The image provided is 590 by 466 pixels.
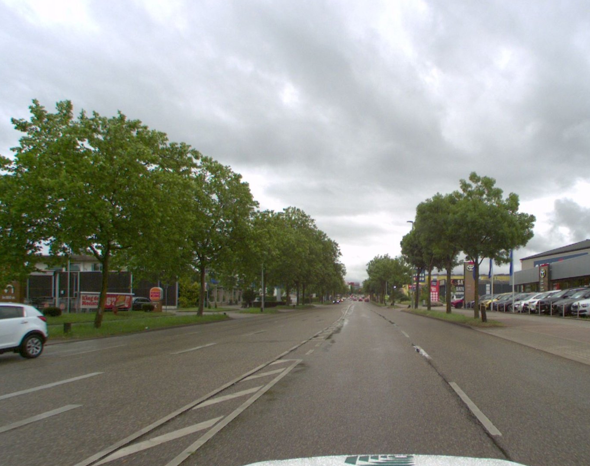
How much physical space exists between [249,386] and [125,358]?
238 inches

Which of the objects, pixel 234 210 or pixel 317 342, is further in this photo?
pixel 234 210

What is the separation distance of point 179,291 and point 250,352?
1853 inches

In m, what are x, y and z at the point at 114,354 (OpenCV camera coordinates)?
(-5.09, 3.53, 12.96)

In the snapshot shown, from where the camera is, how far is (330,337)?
51.4 feet

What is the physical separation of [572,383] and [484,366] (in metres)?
2.20

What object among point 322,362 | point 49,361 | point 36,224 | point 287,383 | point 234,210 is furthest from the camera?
point 234,210

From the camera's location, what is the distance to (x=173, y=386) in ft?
25.2

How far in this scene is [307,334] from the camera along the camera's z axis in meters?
17.5

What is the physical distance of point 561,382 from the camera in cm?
614

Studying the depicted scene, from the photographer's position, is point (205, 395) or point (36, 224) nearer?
point (205, 395)

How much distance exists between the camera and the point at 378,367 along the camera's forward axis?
8.50 metres

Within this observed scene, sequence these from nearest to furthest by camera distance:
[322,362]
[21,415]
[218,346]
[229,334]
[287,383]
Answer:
[21,415] < [287,383] < [322,362] < [218,346] < [229,334]

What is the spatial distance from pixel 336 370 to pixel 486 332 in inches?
394

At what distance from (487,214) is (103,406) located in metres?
16.4

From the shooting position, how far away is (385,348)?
1182 cm

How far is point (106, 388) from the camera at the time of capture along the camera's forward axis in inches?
304

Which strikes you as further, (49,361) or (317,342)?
(317,342)

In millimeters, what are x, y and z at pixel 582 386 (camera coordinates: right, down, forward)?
(4562, 2369, 5722)

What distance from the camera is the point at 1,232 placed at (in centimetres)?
2201

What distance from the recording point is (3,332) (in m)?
12.6

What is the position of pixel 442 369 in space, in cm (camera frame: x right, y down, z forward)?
(299, 272, 786)

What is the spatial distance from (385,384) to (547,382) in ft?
9.14
